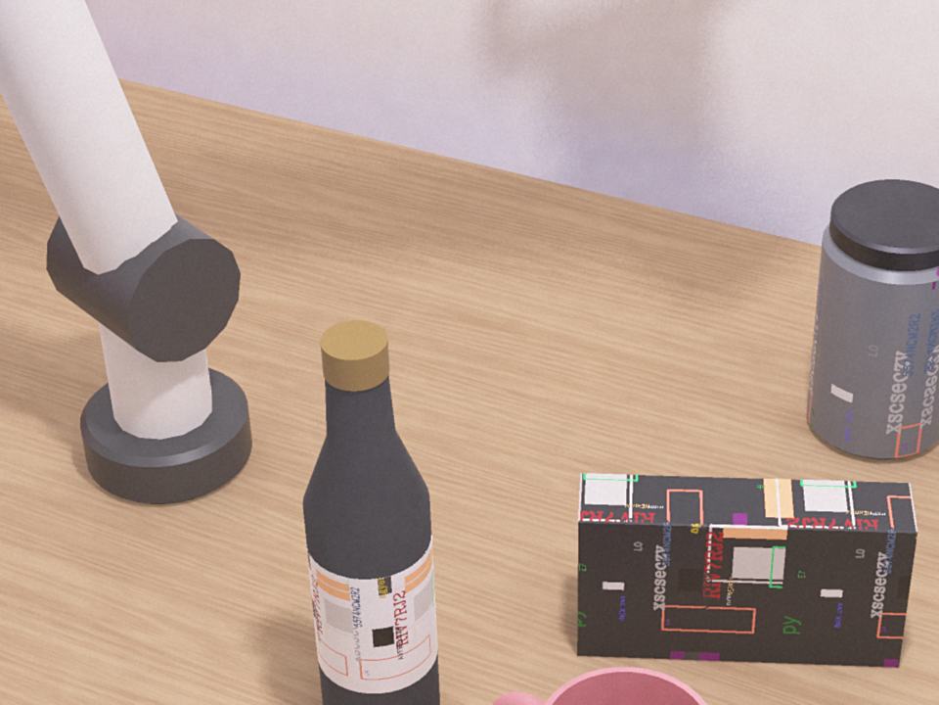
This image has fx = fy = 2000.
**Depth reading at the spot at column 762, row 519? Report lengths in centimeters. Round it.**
99

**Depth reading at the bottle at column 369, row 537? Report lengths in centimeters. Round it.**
92

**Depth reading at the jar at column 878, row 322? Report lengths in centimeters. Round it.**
111

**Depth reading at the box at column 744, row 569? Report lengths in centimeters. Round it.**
100

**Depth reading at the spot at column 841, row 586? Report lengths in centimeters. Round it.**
100

